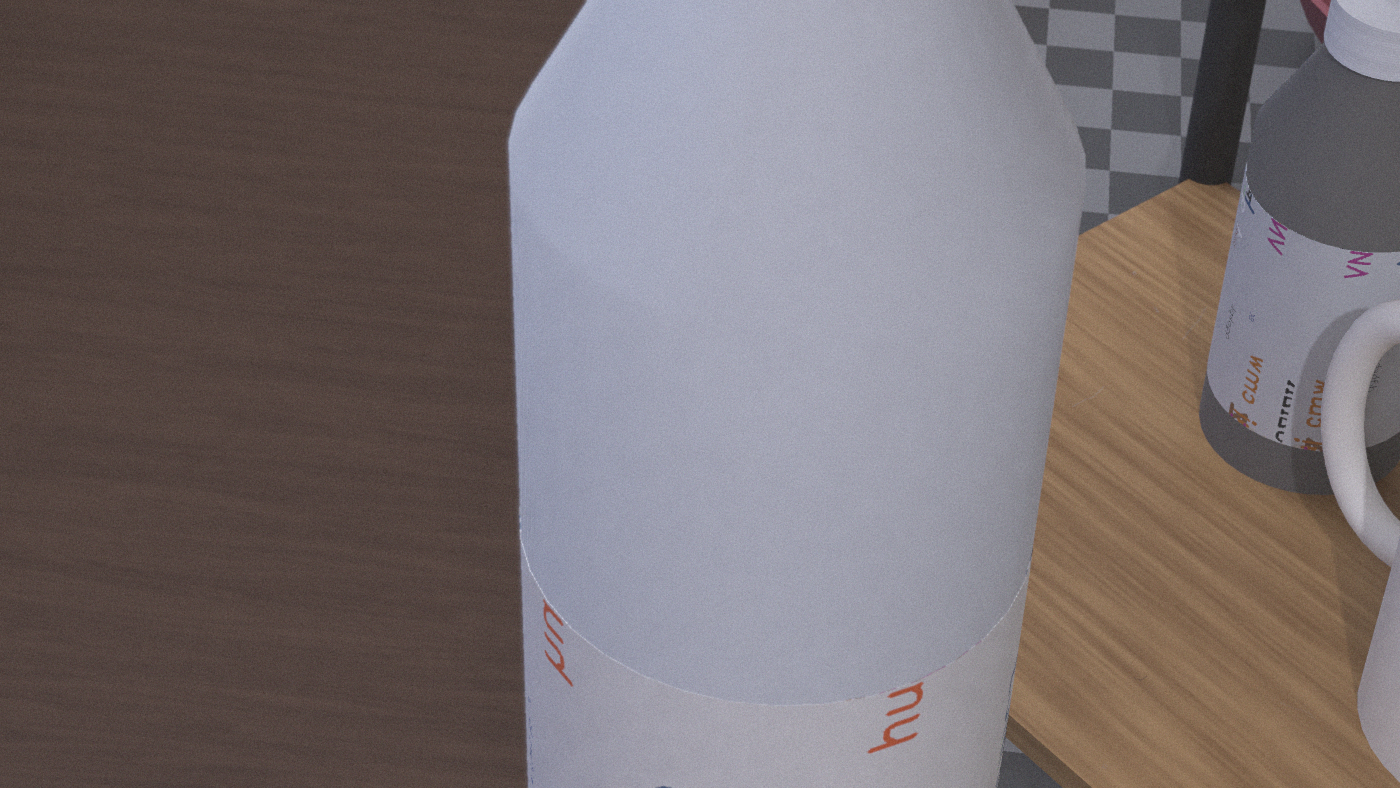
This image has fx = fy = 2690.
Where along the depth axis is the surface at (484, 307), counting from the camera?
The surface at (484, 307) sits about 2.09 meters away.
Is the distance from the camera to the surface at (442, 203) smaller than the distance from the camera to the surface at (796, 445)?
No
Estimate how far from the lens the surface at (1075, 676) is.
I'd say 0.63 meters.
